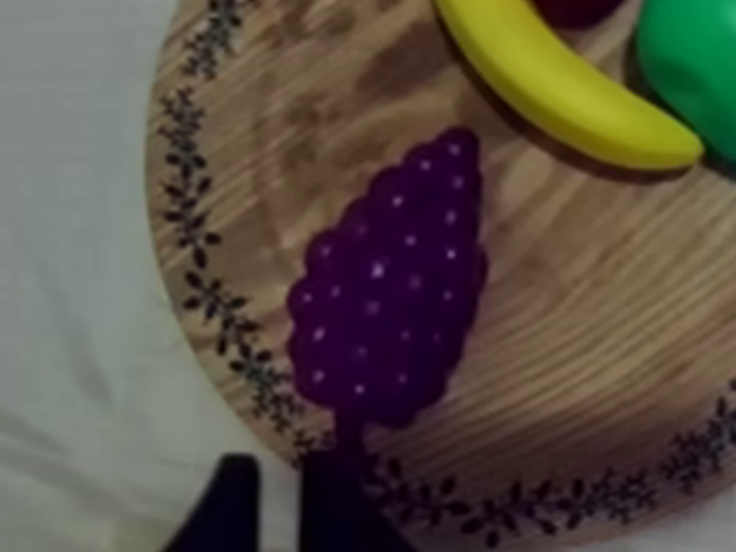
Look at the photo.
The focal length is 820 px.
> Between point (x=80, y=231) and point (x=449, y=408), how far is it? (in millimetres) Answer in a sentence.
The 3D distance between point (x=449, y=408) and point (x=80, y=231) comes to 202 millimetres.
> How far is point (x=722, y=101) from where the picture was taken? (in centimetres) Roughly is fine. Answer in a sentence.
The z-distance from the camera to point (x=722, y=101) is 26 centimetres.
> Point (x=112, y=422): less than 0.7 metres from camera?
yes
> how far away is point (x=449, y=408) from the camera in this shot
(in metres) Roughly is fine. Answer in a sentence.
From the viewpoint of this photo, point (x=449, y=408) is 0.33 metres away.
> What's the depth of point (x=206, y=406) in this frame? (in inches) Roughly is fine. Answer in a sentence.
Point (x=206, y=406) has a depth from the camera of 15 inches.
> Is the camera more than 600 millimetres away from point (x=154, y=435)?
no
